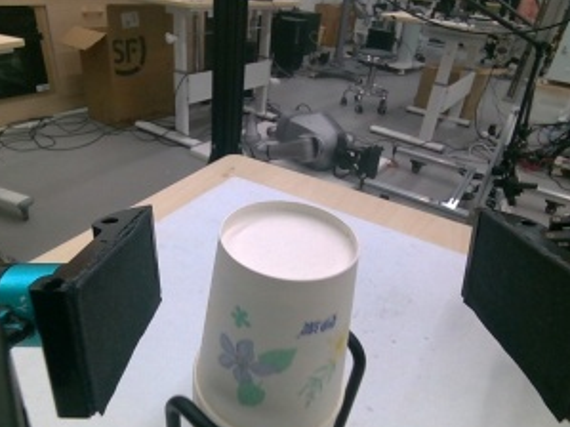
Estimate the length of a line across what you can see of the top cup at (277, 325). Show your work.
Real size ≈ 5.7 cm
Opposite edges: (206, 312), (348, 339)
Apparent size = √((348 − 206)² + (339 − 312)²) = 145 px
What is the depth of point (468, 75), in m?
2.791
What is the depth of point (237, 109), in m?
1.419
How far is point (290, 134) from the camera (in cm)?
208.5
